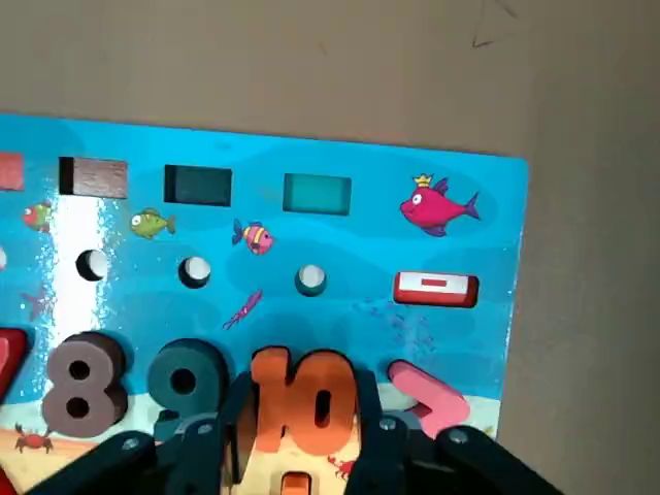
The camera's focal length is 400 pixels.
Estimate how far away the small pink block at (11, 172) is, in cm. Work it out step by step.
True span ≈ 1.4 cm
Edges: (11, 153), (11, 190)
Span in the image = 190 − 153 = 37 px
Distance from the camera = focal length × true span / span in the image = 400 × 1.4 / 37 = 15.1 cm
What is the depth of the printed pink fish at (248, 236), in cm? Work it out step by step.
True span ≈ 1.5 cm
Edges: (233, 235), (273, 240)
Span in the image = √((273 − 233)² + (240 − 235)²) = 40 px
Distance from the camera = focal length × true span / span in the image = 400 × 1.5 / 40 = 15.0 cm
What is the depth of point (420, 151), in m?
0.15
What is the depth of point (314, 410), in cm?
14.6
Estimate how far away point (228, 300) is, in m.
0.16
